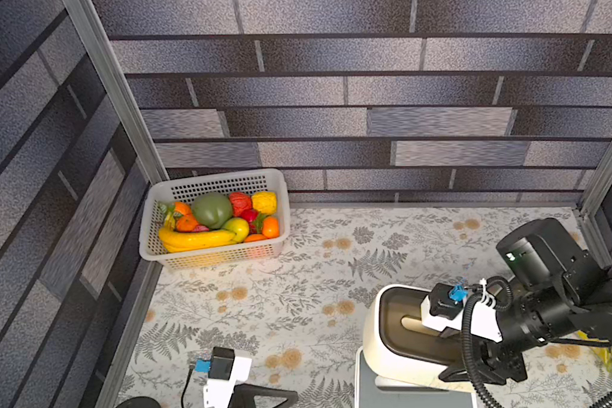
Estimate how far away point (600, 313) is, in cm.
39.6
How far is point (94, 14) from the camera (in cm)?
86.3
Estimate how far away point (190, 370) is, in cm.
52.1
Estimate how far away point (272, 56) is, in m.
0.95
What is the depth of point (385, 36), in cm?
91.6
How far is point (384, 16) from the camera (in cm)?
88.7
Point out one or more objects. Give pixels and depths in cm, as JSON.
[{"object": "yellow toy banana", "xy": [171, 240], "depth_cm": 105.6}, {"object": "white plastic basket", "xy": [212, 218], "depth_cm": 109.1}, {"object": "green toy apple", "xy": [239, 226], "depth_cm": 107.3}, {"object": "red toy fruit", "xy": [241, 202], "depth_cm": 114.5}, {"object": "yellow toy pepper", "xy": [264, 202], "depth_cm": 116.8}]
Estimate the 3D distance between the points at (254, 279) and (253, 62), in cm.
50.4
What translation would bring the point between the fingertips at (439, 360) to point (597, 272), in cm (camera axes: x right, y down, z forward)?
14.1, -12.5, -12.7
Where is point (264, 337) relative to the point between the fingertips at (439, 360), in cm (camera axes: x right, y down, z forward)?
-32.0, 5.4, 39.9
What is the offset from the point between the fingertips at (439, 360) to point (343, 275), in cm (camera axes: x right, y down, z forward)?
-14.7, -7.9, 50.9
